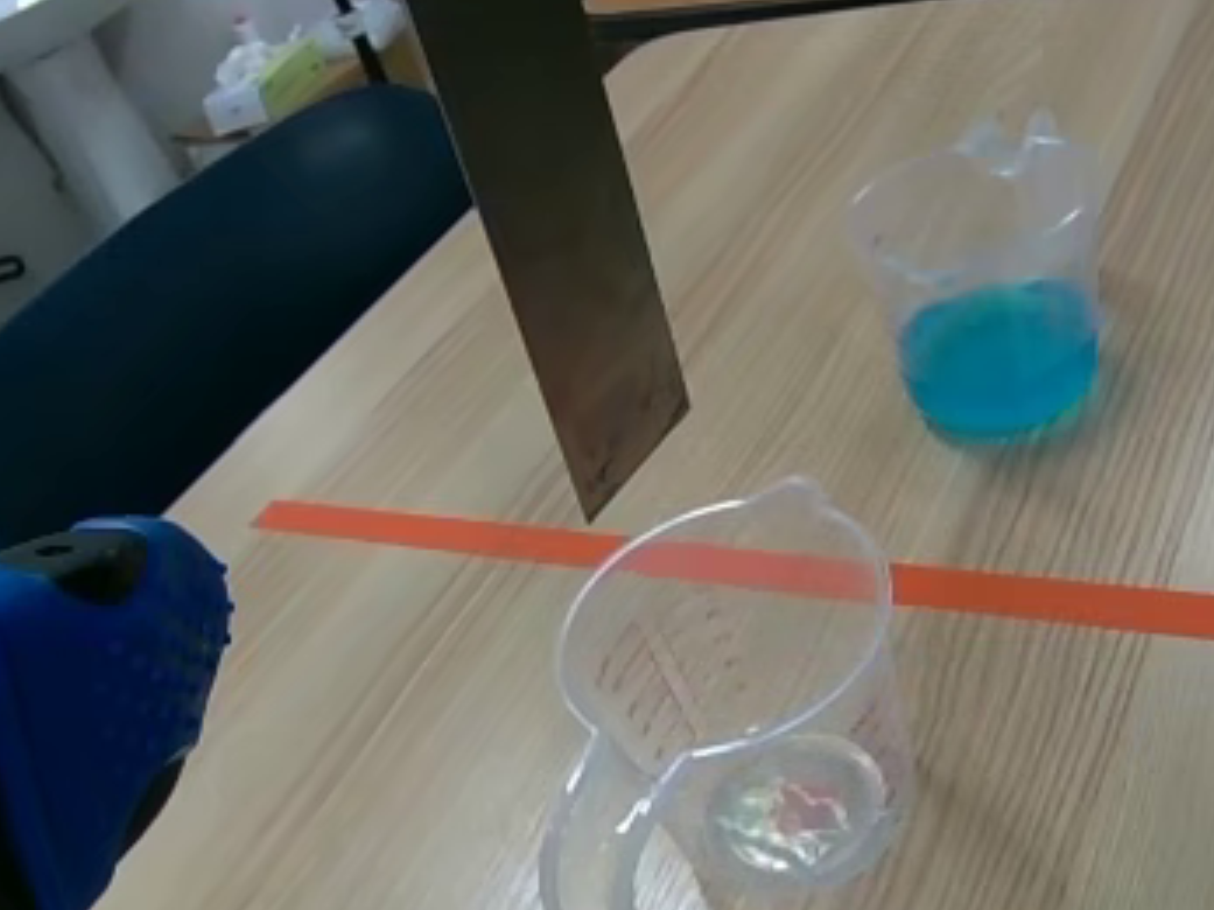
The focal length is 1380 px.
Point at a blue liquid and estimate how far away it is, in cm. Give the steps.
Position in the image: (995, 362)
Endpoints: (903, 378), (1097, 348)
Size in the image = sqrt((1097 - 903)^2 + (378 - 348)^2) = 196 px
Physical size ≈ 7.2 cm
Depth = focal length * physical size / size in the image = 1380 * 7.2 / 196 = 50.7 cm
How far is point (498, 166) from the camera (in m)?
0.24
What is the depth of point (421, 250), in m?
0.89
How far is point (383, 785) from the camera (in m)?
0.49
